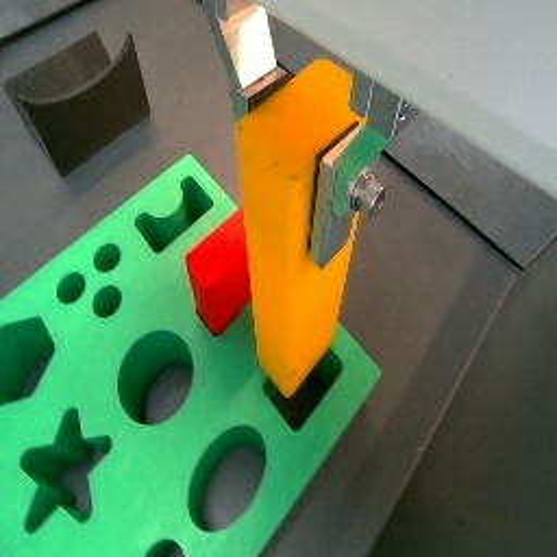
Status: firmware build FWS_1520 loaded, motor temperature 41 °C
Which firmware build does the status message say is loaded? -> The loaded firmware build is FWS_1520.
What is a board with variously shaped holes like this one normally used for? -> It is normally used for matching shaped blocks to the holes they fit.
how far away is the spot at [64, 403] from the camera in this shot
Roughly is fine. -> 9 inches
I'm checking: the board located at [131, 468] further than 20 inches from the camera? Return a boolean. -> false
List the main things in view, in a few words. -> Gripper, orange block, red block, green shape-sorting board, dark curved block
Judging by depth only, is the spot at [294, 212] nearer to the viewer than the spot at [149, 138]? Return a boolean. -> true
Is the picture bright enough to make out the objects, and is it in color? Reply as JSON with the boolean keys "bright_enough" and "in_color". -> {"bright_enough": true, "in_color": true}
